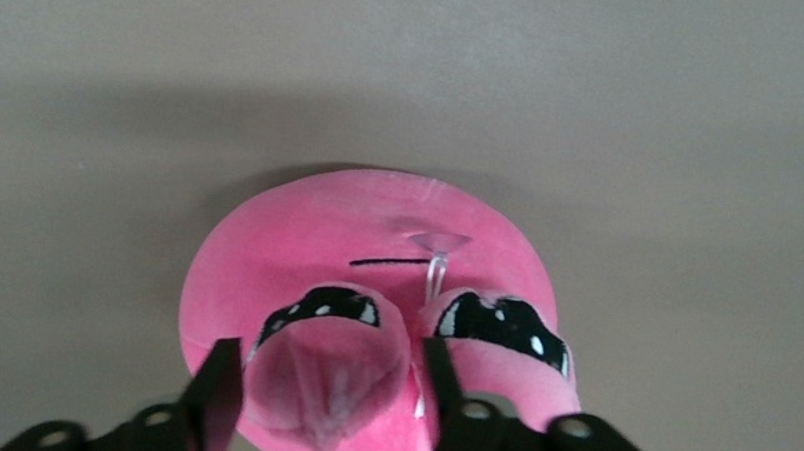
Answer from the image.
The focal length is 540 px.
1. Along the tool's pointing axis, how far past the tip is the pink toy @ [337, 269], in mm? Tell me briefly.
The approach-axis offset between the TCP and the pink toy @ [337, 269] is 83 mm.
